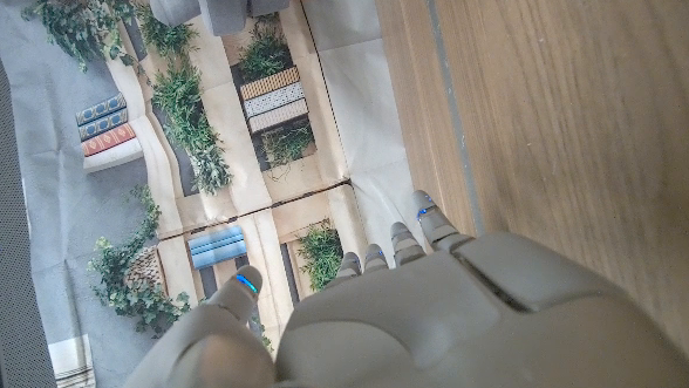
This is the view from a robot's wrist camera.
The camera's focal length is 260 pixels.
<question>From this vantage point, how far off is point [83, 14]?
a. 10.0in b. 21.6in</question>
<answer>b</answer>
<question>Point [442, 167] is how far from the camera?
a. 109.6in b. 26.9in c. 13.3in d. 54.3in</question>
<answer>c</answer>
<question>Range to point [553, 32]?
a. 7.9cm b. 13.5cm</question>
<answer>b</answer>
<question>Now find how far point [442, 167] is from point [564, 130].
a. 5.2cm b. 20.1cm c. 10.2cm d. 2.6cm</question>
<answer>b</answer>
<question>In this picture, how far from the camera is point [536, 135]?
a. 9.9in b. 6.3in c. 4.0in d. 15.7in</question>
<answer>b</answer>
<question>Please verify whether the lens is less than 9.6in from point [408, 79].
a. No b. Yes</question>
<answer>a</answer>
